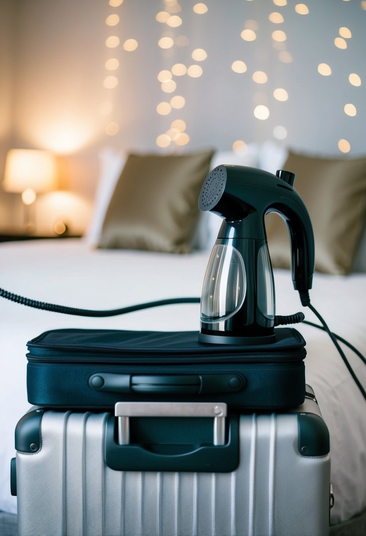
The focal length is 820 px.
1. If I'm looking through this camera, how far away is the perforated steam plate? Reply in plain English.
The perforated steam plate has a depth from the camera of 1.25m.
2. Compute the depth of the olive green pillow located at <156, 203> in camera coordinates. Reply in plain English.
In camera coordinates, the olive green pillow located at <156, 203> has a depth of 2.84m.
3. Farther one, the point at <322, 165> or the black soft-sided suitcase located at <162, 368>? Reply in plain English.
Given the point at <322, 165> and the black soft-sided suitcase located at <162, 368>, the farther one from the lens is the point at <322, 165>.
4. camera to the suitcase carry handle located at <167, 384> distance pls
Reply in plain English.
The depth of the suitcase carry handle located at <167, 384> is 1.15m.
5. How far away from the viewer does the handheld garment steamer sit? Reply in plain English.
The camera sees the handheld garment steamer at a depth of 1.24m.
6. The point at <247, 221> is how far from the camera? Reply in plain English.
The z-distance from the camera to the point at <247, 221> is 1.25m.
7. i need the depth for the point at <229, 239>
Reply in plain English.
As far as I can tell, the point at <229, 239> is 1.26m from the camera.
